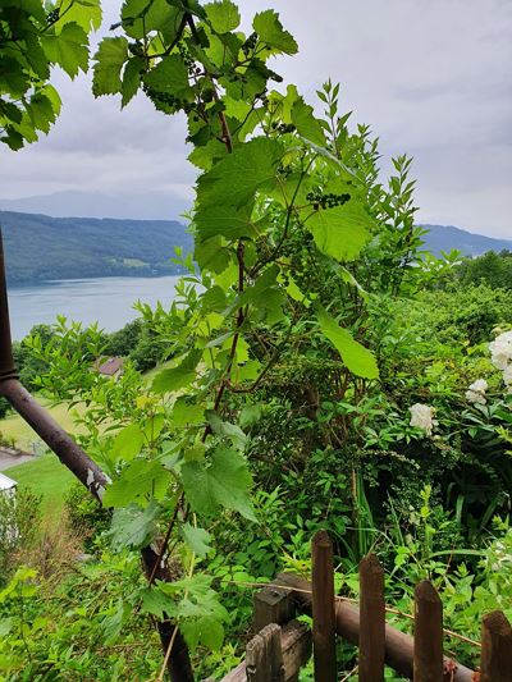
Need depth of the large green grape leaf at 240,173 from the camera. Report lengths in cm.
79.1 centimetres
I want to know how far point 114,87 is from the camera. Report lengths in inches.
33.8 inches
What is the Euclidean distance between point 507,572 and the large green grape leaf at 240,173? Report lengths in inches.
36.7 inches
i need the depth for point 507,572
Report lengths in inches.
44.4 inches
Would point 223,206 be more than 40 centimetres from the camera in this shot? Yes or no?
yes
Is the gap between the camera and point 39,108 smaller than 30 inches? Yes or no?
no
